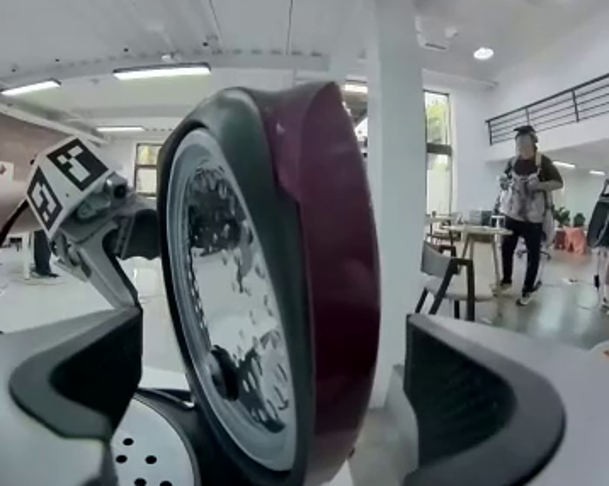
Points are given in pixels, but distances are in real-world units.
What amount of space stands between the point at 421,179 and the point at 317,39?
199.1 centimetres

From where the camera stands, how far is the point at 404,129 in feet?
3.755

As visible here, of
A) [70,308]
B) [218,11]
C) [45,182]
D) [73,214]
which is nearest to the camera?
[45,182]

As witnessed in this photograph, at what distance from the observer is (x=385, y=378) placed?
1.381 meters

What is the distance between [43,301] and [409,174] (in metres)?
3.233

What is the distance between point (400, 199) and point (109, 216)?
120.5cm

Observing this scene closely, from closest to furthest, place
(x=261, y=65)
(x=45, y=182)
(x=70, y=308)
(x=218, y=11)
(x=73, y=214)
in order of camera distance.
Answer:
(x=45, y=182) → (x=73, y=214) → (x=218, y=11) → (x=70, y=308) → (x=261, y=65)

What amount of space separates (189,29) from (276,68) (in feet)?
3.392

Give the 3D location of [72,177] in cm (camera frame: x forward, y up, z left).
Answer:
(17.1, 5.1, 21.0)

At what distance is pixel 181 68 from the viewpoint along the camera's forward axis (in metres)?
1.981

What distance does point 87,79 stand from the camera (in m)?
2.175

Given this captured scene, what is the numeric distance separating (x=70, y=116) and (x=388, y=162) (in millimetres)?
5834

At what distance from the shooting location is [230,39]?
6.688 feet

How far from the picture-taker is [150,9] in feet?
4.601

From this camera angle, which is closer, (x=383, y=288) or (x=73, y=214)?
(x=73, y=214)

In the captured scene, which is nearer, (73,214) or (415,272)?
(73,214)

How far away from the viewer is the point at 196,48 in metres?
2.144

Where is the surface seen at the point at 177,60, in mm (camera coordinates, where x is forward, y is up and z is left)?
(1913, 1788, 1241)

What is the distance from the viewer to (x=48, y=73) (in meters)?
1.983

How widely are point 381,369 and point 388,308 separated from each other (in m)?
0.367

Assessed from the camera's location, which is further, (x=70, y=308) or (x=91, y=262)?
(x=70, y=308)

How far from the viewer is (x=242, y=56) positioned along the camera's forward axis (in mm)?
2320

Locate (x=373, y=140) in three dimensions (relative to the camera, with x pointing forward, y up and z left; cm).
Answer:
(124.7, 52.3, -37.0)
